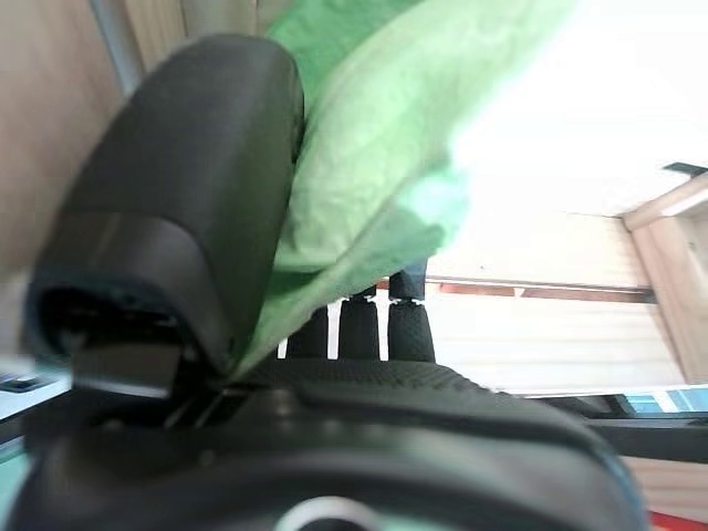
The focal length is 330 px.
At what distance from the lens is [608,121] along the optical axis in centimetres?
17.0

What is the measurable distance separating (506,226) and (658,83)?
4.77 inches

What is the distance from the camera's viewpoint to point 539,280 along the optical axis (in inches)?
10.02

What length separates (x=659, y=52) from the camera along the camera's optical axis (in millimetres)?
138

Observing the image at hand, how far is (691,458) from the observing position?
10.63 inches

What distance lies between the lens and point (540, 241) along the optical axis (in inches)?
10.23

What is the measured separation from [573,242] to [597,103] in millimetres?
135

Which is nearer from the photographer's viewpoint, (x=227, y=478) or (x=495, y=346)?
(x=227, y=478)

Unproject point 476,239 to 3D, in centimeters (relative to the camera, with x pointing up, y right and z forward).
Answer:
(2.0, 11.4, 25.1)

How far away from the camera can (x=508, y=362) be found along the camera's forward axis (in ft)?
0.759

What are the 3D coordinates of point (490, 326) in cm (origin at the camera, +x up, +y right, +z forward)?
(-4.3, 11.7, 23.8)

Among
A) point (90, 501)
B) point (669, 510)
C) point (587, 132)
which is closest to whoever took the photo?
point (90, 501)

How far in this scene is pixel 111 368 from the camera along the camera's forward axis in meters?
0.053

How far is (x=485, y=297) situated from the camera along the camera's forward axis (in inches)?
9.59

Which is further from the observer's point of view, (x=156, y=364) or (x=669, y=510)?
(x=669, y=510)

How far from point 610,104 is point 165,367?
0.719 ft

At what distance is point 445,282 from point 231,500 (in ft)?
0.720

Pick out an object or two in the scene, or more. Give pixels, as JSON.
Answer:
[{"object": "green leaf", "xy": [376, 165]}]
